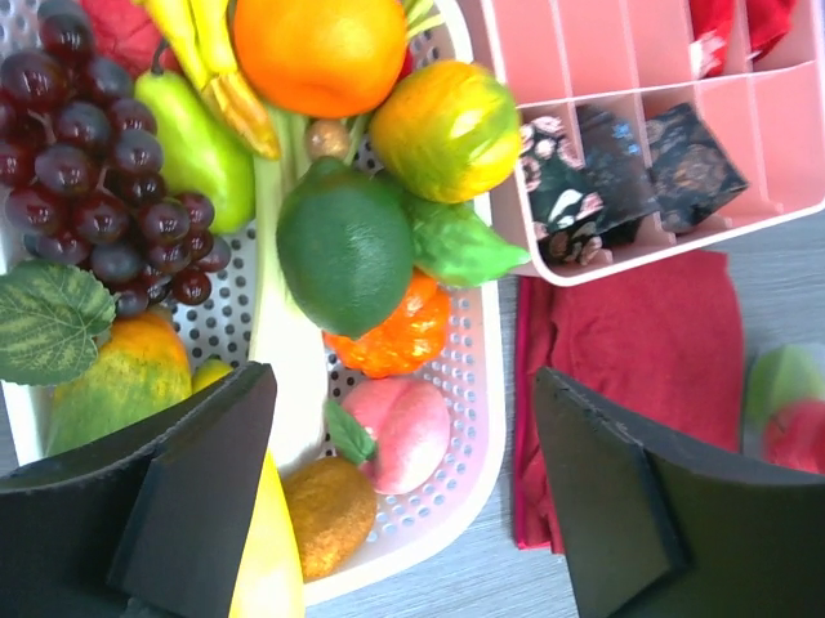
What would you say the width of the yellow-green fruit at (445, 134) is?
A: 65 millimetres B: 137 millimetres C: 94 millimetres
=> A
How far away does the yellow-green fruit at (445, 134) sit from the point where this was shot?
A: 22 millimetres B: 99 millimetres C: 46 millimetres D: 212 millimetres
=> D
